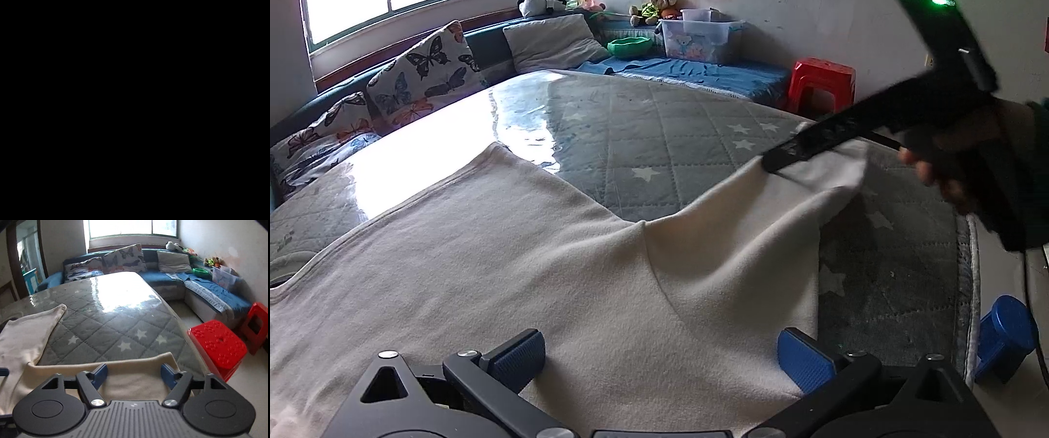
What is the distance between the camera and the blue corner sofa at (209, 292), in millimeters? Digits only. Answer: 1120
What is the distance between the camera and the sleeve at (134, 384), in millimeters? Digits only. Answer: 130
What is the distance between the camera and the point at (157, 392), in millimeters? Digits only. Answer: 123
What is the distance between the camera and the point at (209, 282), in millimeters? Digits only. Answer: 1378
